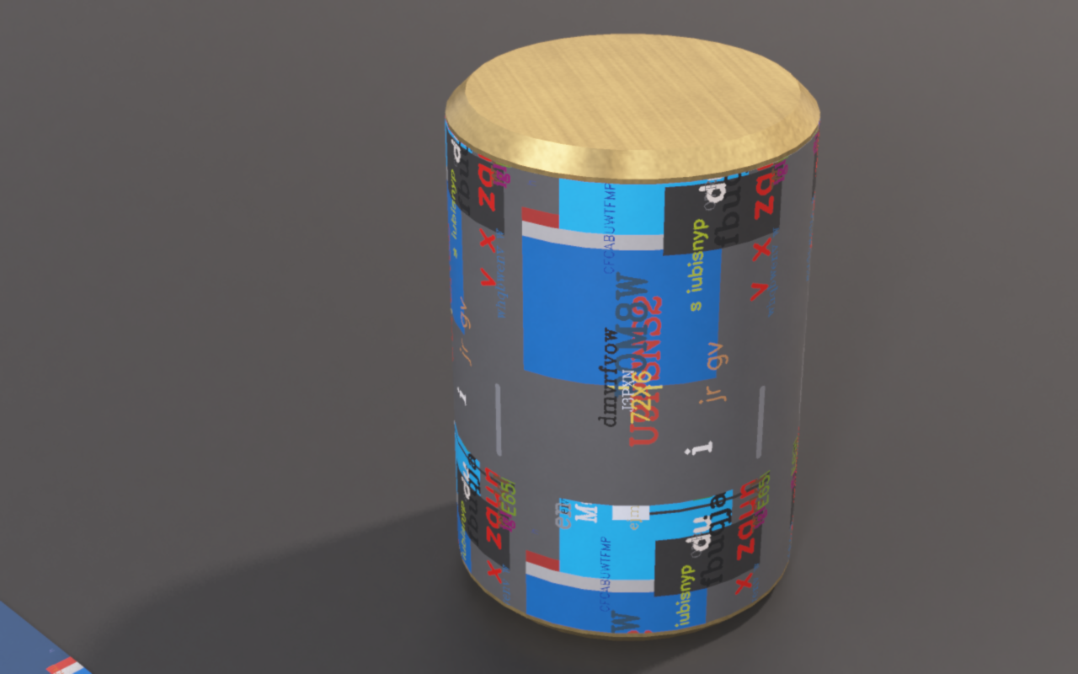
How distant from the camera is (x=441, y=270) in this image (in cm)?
55.0

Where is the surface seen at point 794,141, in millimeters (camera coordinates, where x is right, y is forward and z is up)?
(48, 352, 37)

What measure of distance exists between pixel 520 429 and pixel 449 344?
140mm

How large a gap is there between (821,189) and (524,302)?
26.5 cm

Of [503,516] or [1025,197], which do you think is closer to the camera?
[503,516]

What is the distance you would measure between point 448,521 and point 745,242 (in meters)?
0.117

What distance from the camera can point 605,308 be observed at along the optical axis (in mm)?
351

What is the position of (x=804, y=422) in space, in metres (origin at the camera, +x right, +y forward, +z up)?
(0.067, 0.470, -0.022)

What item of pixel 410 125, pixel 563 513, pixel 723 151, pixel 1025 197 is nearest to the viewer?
pixel 723 151

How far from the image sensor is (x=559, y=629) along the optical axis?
15.37 inches

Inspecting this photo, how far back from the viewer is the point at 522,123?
35.2 centimetres

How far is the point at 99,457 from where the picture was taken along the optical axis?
0.457 metres

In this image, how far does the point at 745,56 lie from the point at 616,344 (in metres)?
0.072

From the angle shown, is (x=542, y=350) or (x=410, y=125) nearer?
(x=542, y=350)

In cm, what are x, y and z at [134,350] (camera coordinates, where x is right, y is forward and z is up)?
(-11.0, 50.6, -0.4)

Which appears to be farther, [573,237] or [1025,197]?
[1025,197]

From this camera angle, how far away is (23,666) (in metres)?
0.383

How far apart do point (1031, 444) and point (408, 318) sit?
17.3cm

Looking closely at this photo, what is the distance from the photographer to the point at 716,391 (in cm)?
36.2

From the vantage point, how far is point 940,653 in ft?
1.267

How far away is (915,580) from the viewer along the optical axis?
1.343 ft

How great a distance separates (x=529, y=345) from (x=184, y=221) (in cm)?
25.0

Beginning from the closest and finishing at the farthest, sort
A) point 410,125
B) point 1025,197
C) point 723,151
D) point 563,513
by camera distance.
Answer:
point 723,151
point 563,513
point 1025,197
point 410,125
